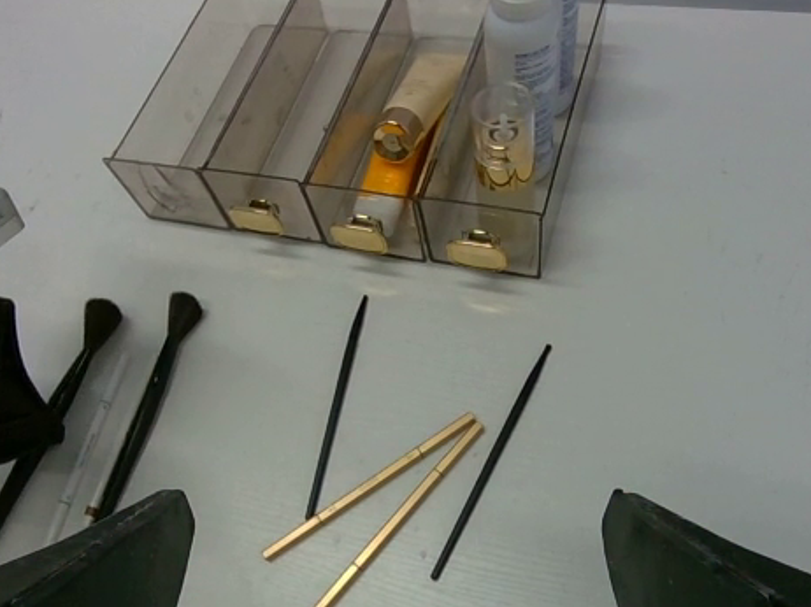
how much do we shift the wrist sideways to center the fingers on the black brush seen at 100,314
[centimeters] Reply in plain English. Seen from the wrist camera, the black brush seen at 100,314 is offset from the fingertips by 21.3 centimeters to the left.
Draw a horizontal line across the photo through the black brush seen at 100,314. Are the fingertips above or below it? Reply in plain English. In the photo, the fingertips are below the black brush seen at 100,314.
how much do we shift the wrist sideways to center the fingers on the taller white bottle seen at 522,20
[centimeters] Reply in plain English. Seen from the wrist camera, the taller white bottle seen at 522,20 is offset from the fingertips by 7.0 centimeters to the right.
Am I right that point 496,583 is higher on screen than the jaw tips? No.
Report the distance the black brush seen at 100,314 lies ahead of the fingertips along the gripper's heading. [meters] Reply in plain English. The along-axis distance from the fingertips to the black brush seen at 100,314 works out to 0.295 meters.
